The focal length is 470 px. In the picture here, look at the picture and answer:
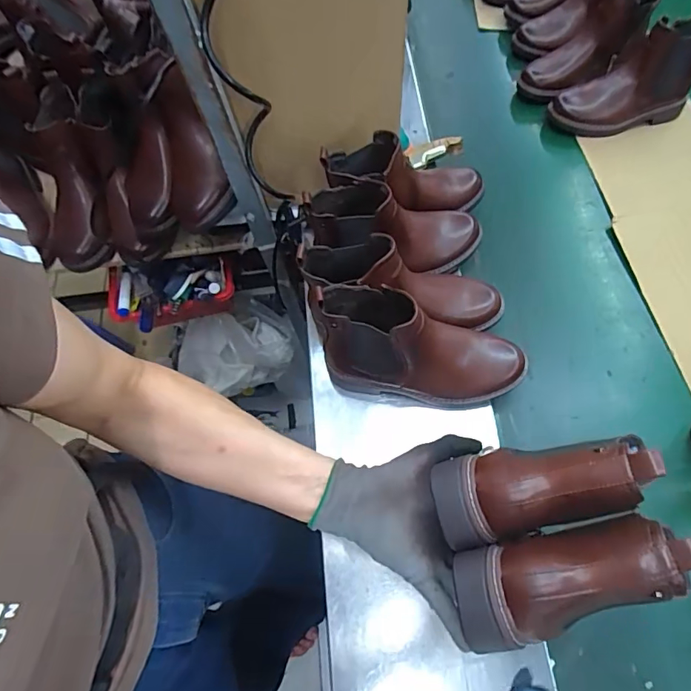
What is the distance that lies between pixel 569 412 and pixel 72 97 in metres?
0.91

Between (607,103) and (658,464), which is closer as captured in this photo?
(658,464)

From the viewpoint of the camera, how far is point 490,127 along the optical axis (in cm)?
92.7

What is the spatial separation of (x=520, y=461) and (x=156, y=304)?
27.64 inches

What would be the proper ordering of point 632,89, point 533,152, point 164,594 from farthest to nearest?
point 533,152, point 632,89, point 164,594

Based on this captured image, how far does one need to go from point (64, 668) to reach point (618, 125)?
1.04 metres

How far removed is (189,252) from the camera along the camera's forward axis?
0.85m

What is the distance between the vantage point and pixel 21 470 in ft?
0.82

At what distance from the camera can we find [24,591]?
25.0 centimetres

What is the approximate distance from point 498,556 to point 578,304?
0.50 m

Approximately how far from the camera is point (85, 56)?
0.84m

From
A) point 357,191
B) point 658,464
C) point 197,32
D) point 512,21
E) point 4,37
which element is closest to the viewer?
point 658,464

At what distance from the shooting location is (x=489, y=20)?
1012 mm

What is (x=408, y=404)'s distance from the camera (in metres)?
0.61

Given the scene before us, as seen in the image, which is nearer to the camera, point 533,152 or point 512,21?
point 533,152

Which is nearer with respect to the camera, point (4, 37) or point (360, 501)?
point (360, 501)

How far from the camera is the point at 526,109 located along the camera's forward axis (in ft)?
2.90

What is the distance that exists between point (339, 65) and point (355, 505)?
60.3cm

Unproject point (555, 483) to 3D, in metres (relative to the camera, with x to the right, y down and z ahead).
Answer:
(0.155, 0.102, 0.325)

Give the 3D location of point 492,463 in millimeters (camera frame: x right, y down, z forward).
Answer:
(122, 98, 372)

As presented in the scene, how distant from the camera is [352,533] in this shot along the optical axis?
0.37m

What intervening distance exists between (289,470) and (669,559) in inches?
10.90

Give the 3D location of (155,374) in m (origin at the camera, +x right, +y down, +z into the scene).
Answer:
(-0.146, 0.024, 0.397)
